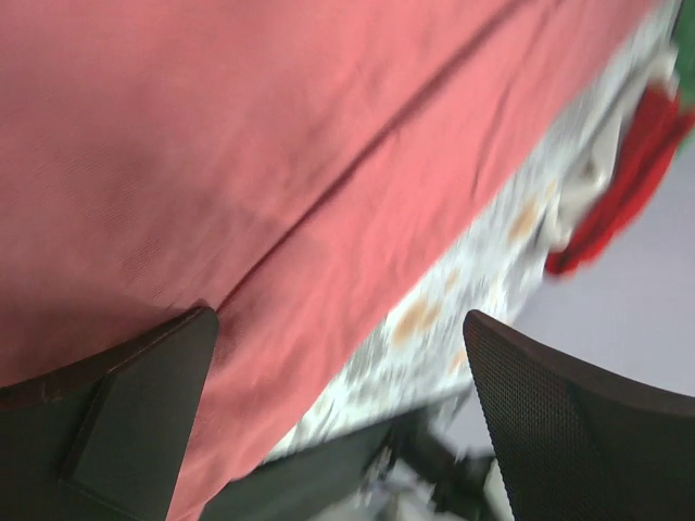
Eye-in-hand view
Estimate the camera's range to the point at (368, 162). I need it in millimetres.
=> 171 millimeters.
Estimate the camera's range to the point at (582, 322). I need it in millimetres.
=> 731 millimeters.
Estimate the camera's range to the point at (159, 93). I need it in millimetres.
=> 98 millimeters.
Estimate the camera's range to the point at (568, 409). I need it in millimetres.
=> 80 millimeters.
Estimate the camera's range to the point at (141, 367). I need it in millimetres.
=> 96 millimeters.
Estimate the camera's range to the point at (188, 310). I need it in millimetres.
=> 141 millimeters.
